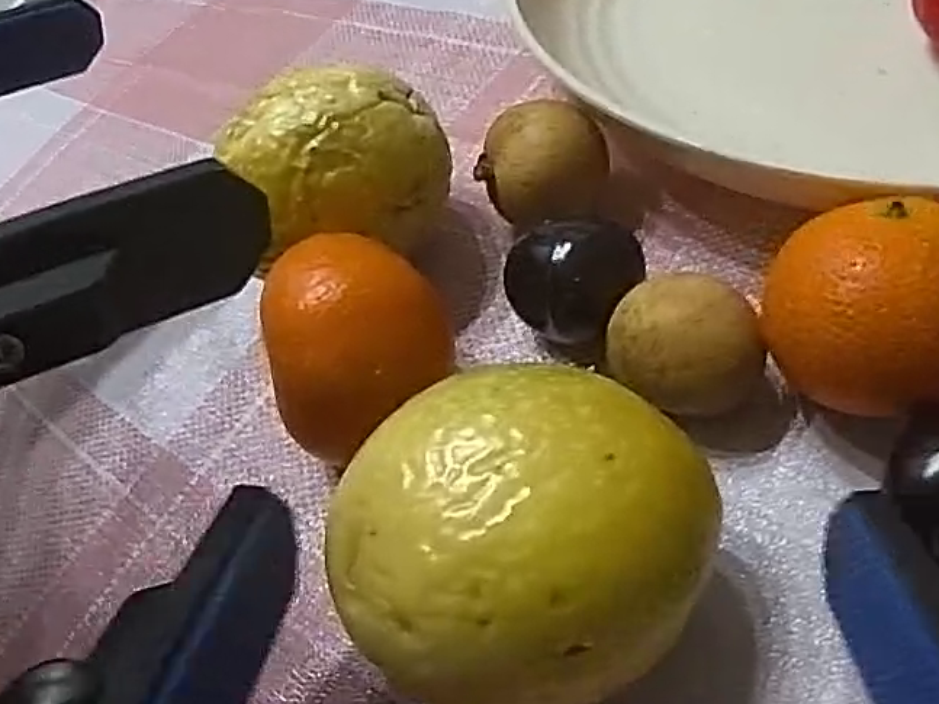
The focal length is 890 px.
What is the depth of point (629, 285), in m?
0.155
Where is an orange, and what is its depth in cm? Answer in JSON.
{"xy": [881, 309], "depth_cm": 12.1}
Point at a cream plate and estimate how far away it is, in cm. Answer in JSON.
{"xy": [777, 67], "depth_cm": 20.5}
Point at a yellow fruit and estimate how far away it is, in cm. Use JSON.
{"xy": [518, 539], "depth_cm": 9.5}
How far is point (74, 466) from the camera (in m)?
0.172
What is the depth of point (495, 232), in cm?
19.1
